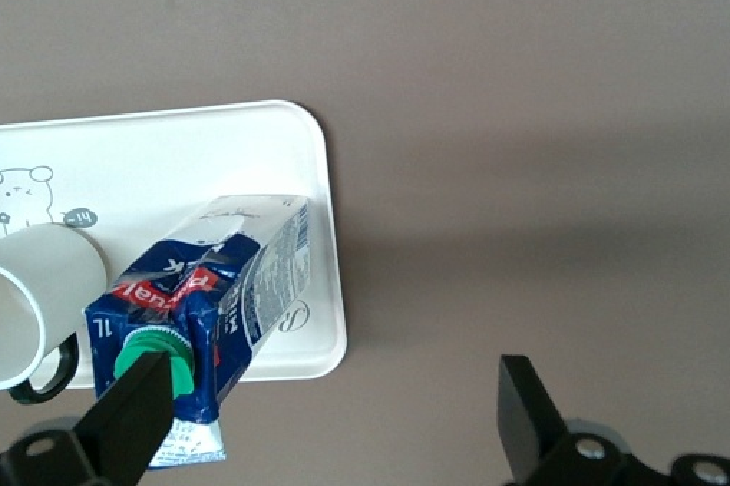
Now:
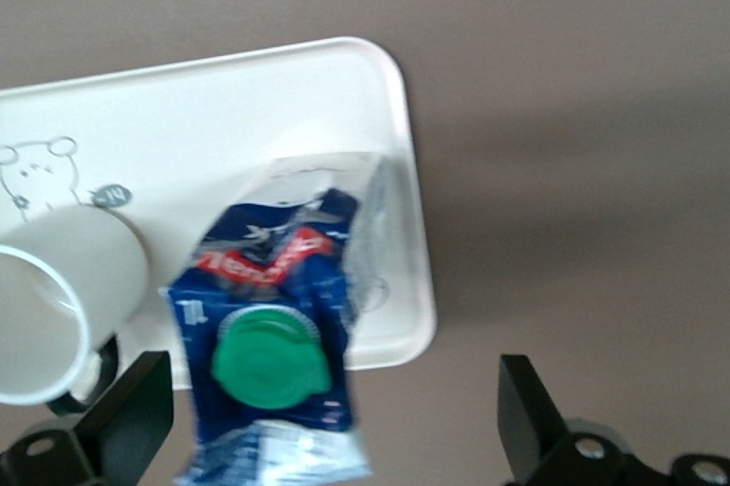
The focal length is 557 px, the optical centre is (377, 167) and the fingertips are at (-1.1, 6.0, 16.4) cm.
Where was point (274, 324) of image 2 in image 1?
[156, 341]
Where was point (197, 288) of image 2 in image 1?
[106, 310]
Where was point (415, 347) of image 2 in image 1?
[330, 364]
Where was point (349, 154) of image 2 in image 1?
[278, 197]
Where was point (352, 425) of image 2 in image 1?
[212, 420]
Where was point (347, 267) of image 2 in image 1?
[234, 299]
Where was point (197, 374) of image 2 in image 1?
[100, 376]
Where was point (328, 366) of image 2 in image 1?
[194, 375]
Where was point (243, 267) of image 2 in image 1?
[149, 295]
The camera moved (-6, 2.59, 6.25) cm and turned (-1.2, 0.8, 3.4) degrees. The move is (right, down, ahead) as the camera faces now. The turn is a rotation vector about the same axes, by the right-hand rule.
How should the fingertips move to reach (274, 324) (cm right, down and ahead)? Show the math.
Match in image 1: (156, 341)
Lens distortion: small
Corrected for the turn = (156, 341) rotated by (1.2, -0.8, -3.4) degrees = (159, 342)
Shift in x = 159 − 274 = -115 px
Pixels from centre = 159 − 377 = -218 px
Depth = (focal length × move right − pixels from centre × move ahead) ÷ shift = (557 × (-6) − (-218) × 6.25) ÷ (-115) = (-3342 − (-1362.5)) ÷ (-115) = -1979.5 ÷ (-115) = 17.2 cm
Right of the camera = (x − centre x) × depth ÷ focal length = (274 − 377) × 17.2 ÷ 557 = -3.2 cm
Down from the camera = (y − centre y) × depth ÷ focal length = (324 − 167) × 17.2 ÷ 557 = 4.8 cm
From the fingertips = (right, down, depth) − fingertips = (-3.2, 4.8, 17.2) − (-1.1, 6.0, 16.4) = (-2.1, -1.2, 0.8) cm
Is that point where the fingertips would close? maybe
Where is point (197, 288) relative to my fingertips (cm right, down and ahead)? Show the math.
Match in image 1: (106, 310)
Lens distortion: small
Corrected for the turn = (106, 310) rotated by (1.2, -0.8, -3.4) degrees = (106, 315)
Shift in x = 106 − 197 = -91 px
Pixels from centre = 106 − 377 = -271 px
Depth = (focal length × move right − pixels from centre × move ahead) ÷ shift = (557 × (-6) − (-271) × 6.25) ÷ (-91) = (-3342 − (-1693.75)) ÷ (-91) = -1648.25 ÷ (-91) = 18.1 cm
Right of the camera = (x − centre x) × depth ÷ focal length = (197 − 377) × 18.1 ÷ 557 = -5.8 cm
Down from the camera = (y − centre y) × depth ÷ focal length = (288 − 167) × 18.1 ÷ 557 = 3.9 cm
From the fingertips = (right, down, depth) − fingertips = (-5.8, 3.9, 18.1) − (-1.1, 6.0, 16.4) = (-4.7, -2.1, 1.7) cm
Is that point where the fingertips would close? no
